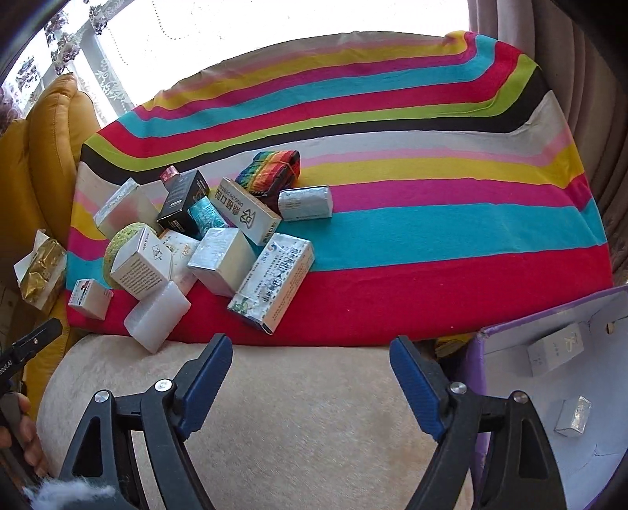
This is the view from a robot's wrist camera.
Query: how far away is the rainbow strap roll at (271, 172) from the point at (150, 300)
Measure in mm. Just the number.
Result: 165
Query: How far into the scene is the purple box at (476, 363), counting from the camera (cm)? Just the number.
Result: 12.9
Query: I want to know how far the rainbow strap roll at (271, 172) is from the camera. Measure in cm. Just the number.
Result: 22.8
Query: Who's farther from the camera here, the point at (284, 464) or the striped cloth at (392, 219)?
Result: striped cloth at (392, 219)
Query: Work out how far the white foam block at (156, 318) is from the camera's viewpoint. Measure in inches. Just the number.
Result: 6.3
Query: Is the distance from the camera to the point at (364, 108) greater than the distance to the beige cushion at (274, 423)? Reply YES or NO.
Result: YES.
